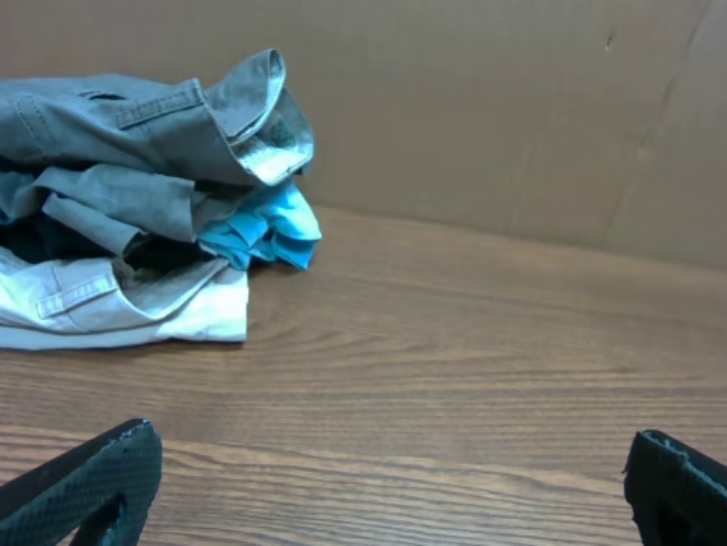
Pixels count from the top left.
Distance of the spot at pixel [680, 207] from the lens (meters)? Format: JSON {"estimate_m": 0.639}
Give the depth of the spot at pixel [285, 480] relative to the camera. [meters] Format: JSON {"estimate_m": 0.280}
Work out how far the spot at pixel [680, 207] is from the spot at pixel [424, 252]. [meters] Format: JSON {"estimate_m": 0.377}
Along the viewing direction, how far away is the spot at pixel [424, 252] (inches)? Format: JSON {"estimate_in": 22.0}
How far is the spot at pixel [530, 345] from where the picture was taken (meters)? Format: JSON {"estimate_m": 0.434}
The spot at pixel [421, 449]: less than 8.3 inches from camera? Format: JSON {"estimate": false}
